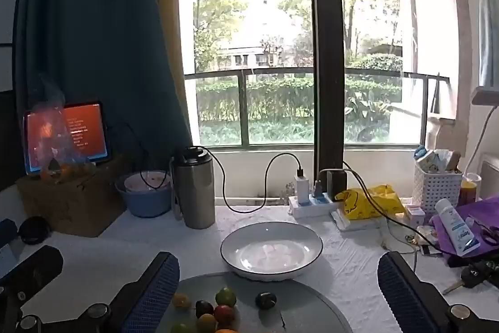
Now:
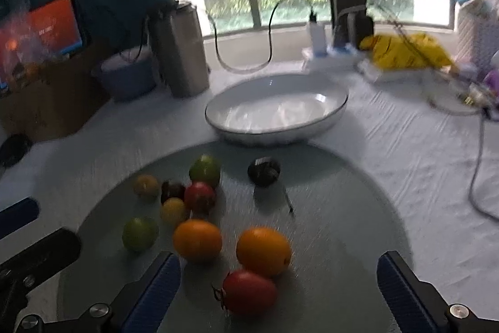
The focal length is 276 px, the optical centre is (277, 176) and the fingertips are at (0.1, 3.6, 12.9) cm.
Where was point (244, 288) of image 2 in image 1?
out of view
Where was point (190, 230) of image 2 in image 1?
out of view
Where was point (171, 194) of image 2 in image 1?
[204, 311]
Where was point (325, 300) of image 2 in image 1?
out of view
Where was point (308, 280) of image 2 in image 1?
out of view
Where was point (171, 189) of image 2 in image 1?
[203, 307]
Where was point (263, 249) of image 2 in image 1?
out of view
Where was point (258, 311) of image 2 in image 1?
out of view
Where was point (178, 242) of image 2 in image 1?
out of view
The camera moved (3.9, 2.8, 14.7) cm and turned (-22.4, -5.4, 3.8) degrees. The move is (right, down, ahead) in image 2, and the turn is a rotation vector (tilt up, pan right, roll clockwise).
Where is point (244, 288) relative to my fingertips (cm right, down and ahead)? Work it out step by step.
Match in image 1: out of view, so can't triangulate
Depth ≈ 15.1 cm
Right of the camera ≈ -1.9 cm
Down from the camera ≈ 6.6 cm
From the fingertips = (right, down, depth) - fingertips = (-1.9, 6.6, 15.1) - (0.1, 3.6, 12.9) = (-2.0, 3.0, 2.2) cm
Between the fingers? no
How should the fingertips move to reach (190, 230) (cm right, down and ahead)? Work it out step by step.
Match in image 1: out of view, so can't triangulate
Depth ≈ 18.7 cm
Right of the camera ≈ -6.2 cm
Down from the camera ≈ 3.8 cm
From the fingertips = (right, down, depth) - fingertips = (-6.2, 3.8, 18.7) - (0.1, 3.6, 12.9) = (-6.3, 0.2, 5.8) cm
Between the fingers? no
